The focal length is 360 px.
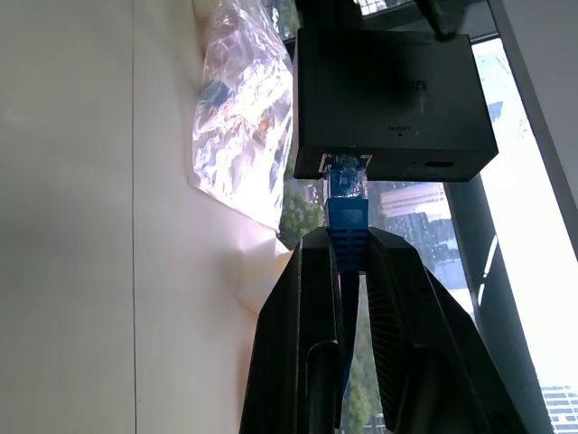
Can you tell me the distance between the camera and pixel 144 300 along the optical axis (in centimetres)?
29.6

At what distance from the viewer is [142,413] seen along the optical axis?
264mm

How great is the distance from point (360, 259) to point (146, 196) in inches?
11.13

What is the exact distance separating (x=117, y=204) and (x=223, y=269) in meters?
0.176

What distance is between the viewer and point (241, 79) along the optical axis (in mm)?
479

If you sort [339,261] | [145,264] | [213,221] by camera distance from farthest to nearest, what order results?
[213,221] > [145,264] > [339,261]

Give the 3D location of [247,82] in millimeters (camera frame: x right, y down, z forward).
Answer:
(-51, -183, 486)

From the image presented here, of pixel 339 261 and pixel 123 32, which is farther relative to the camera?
pixel 123 32

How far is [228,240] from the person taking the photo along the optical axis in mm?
469

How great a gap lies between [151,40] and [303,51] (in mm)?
363

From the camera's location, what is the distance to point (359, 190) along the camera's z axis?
0.099 meters

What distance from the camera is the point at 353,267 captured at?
0.095 m

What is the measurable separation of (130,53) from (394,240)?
1.208 ft

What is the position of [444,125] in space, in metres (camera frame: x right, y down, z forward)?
(0.045, -0.026, 0.099)

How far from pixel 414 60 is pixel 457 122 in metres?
0.023

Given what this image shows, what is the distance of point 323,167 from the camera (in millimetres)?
105

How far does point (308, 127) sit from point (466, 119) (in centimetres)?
4.5

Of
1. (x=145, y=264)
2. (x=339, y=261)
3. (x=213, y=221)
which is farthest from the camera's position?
(x=213, y=221)

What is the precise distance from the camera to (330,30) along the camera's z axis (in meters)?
0.106

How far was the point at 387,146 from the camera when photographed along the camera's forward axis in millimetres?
96

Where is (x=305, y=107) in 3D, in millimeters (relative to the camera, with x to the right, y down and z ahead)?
(6, -30, 99)

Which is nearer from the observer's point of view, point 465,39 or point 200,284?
point 465,39

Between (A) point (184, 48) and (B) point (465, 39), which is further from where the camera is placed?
(A) point (184, 48)
